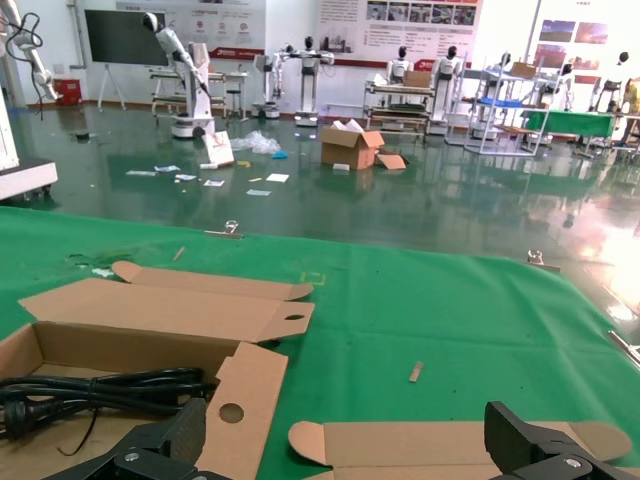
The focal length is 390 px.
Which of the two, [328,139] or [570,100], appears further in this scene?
[570,100]

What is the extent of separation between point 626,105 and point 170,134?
5713 mm

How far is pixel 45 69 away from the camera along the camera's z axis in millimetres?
4887

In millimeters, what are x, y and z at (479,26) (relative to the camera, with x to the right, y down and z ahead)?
(2099, -2883, 5173)

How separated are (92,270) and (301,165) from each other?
3641 mm

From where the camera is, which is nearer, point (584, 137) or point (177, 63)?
point (177, 63)

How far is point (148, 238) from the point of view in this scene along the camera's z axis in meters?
0.717

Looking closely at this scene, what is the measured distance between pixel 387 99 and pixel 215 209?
3556 millimetres

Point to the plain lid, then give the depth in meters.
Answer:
[430, 444], 0.355 meters

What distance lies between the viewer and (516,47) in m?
5.138

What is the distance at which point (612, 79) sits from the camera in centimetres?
496.6

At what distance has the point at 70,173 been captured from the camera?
3401mm

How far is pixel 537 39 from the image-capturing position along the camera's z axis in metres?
5.009

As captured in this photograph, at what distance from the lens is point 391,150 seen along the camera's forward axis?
4815 millimetres

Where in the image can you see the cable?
(91, 391)

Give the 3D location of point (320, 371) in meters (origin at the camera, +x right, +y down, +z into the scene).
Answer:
(-0.002, 0.145, 0.440)

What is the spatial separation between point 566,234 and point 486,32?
3.565 metres

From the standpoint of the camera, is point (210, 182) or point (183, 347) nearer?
point (183, 347)

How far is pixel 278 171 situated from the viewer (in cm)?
391.9
